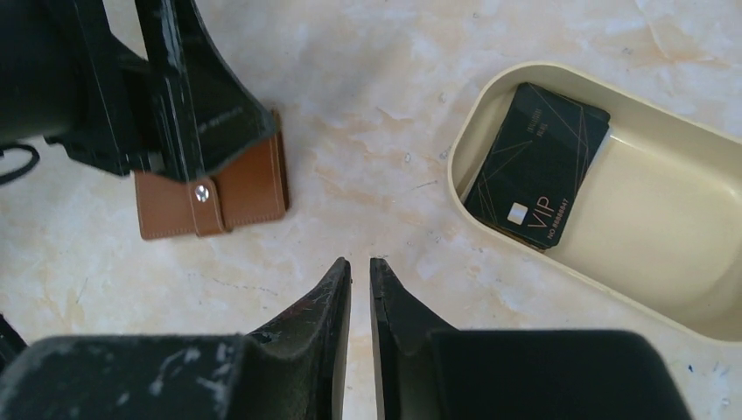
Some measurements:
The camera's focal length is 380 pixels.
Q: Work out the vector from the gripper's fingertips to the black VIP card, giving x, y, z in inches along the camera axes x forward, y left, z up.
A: 2.8, -4.3, 2.7
